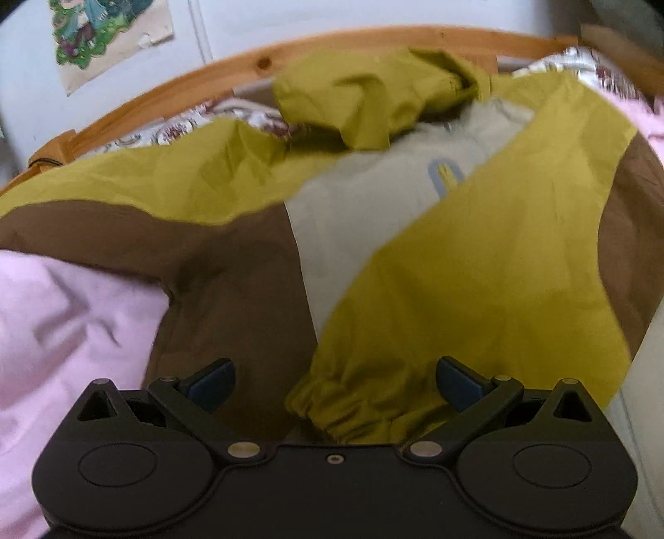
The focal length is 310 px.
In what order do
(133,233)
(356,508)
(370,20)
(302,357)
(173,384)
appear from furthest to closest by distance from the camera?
1. (370,20)
2. (133,233)
3. (302,357)
4. (173,384)
5. (356,508)

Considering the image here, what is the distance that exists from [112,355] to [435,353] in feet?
0.72

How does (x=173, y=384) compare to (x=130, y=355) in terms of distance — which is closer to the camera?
(x=173, y=384)

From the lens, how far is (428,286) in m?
0.18

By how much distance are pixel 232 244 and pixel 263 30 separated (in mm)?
456

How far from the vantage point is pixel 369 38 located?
369mm

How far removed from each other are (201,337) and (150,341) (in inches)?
2.17

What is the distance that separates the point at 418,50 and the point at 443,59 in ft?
0.12

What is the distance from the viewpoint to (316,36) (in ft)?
1.20

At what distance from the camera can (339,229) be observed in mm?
223

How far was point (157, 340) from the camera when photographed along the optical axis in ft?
0.61

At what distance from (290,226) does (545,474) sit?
216 millimetres

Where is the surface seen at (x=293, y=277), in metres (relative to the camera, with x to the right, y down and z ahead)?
(-0.027, -0.004, 0.202)

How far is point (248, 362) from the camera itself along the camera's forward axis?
6.54 inches

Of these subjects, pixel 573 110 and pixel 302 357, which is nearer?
pixel 302 357

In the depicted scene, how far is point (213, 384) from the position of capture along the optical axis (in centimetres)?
11.1

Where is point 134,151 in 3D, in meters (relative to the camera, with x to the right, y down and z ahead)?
(-0.227, -0.150, 0.273)

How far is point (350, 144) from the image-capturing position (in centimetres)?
30.8

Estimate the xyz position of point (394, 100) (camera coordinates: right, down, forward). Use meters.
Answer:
(0.061, -0.190, 0.276)

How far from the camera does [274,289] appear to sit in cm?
19.7

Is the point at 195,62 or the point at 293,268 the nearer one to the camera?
the point at 293,268

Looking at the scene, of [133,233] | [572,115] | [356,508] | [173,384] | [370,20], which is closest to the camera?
[356,508]

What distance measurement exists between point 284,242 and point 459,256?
119 millimetres
